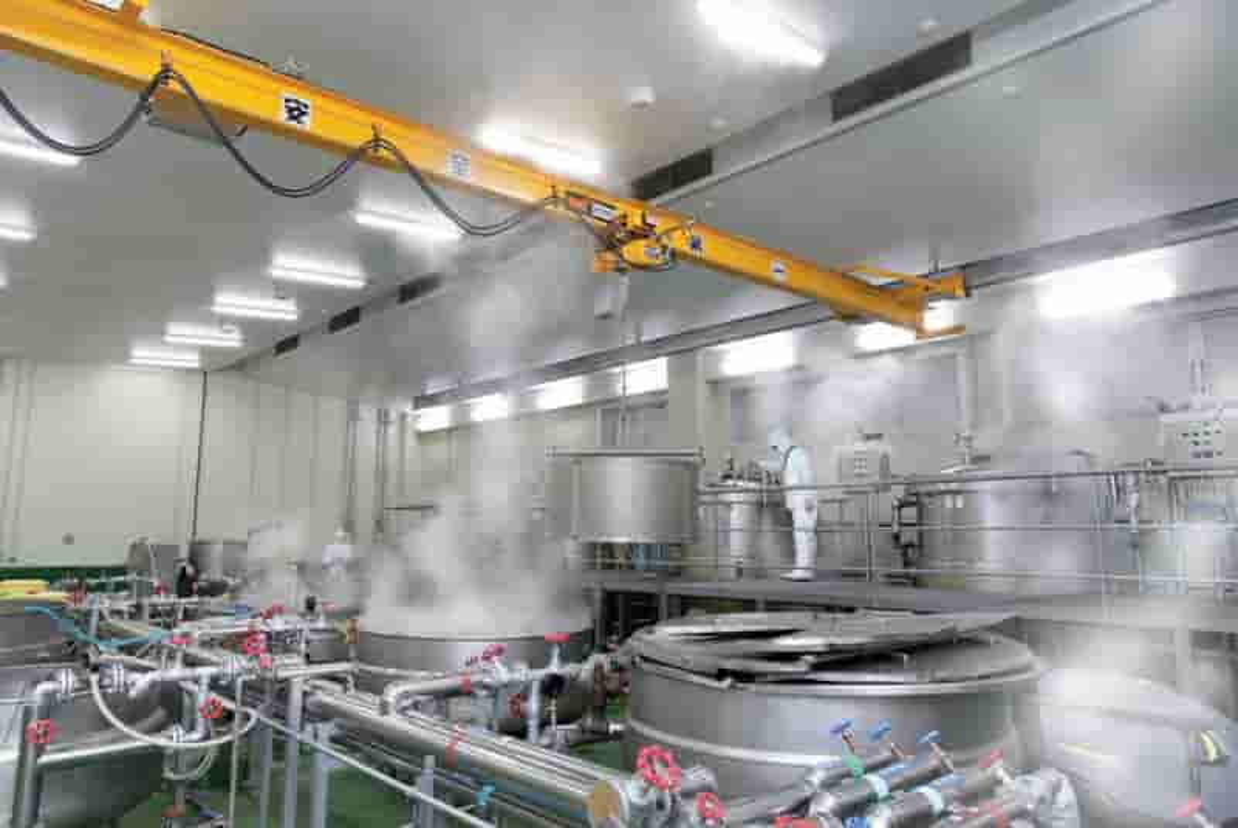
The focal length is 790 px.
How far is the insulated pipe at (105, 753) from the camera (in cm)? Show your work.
Endpoints: (37, 762), (153, 745)
Physical size ≈ 36.3 cm
Size in the image = √((153 − 37)² + (762 − 745)²) = 117 px
Distance = focal length × physical size ÷ size in the image = 790 × 36.3 ÷ 117 = 245.1 cm
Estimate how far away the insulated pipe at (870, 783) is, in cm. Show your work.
Endpoints: (809, 814), (943, 754)
Physical size ≈ 24.0 cm
Size in the image = √((943 − 809)² + (814 − 754)²) = 147 px
Distance = focal length × physical size ÷ size in the image = 790 × 24.0 ÷ 147 = 129.0 cm
